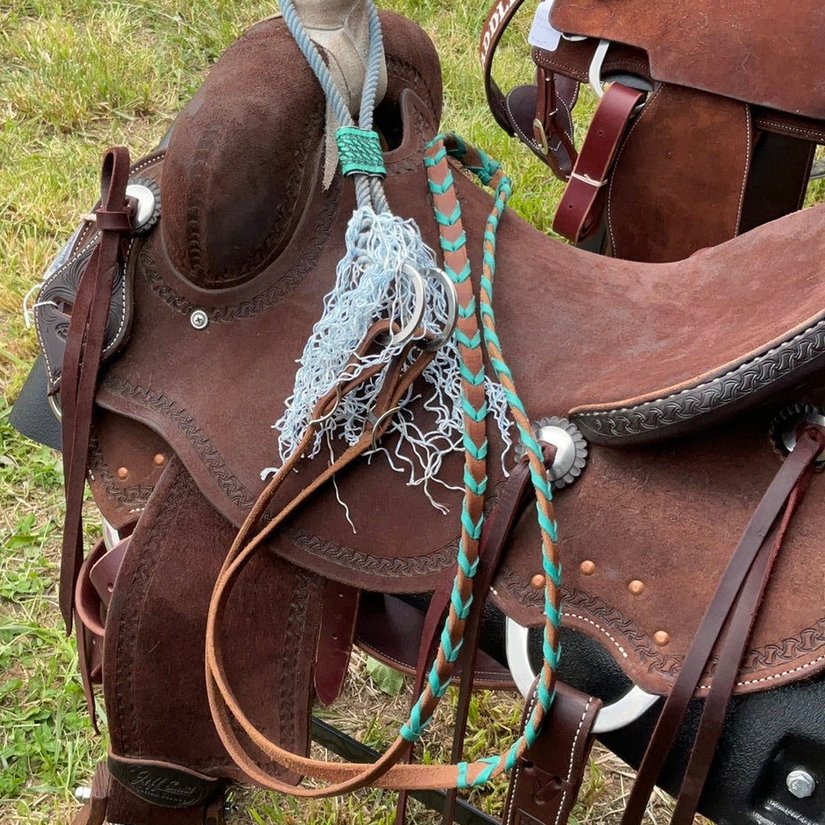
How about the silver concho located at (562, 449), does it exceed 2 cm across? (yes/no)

yes

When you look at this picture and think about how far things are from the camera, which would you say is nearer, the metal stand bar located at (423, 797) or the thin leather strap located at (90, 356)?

thin leather strap

